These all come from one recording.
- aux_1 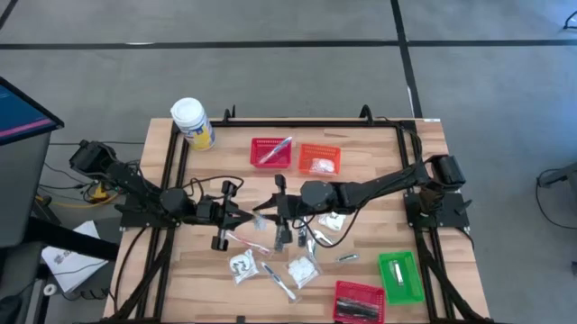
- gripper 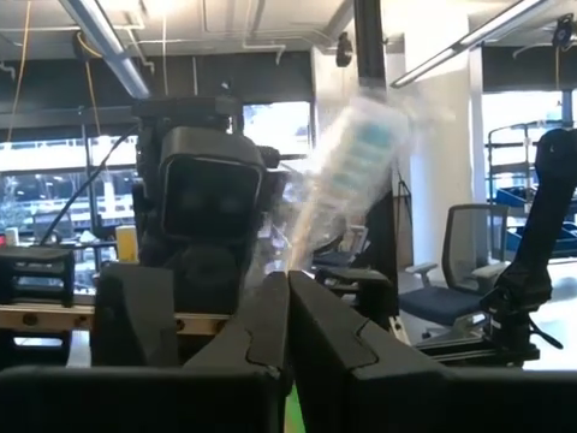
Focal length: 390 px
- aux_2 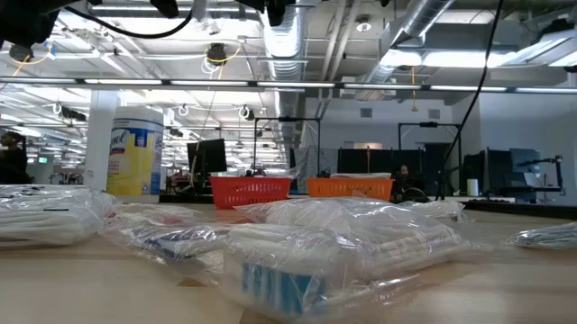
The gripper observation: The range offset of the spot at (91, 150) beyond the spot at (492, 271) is 166 centimeters.
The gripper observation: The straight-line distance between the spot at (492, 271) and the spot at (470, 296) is 34 centimeters.
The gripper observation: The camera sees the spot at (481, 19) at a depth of 383 centimeters.
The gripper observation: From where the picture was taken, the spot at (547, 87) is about 501 centimeters away.
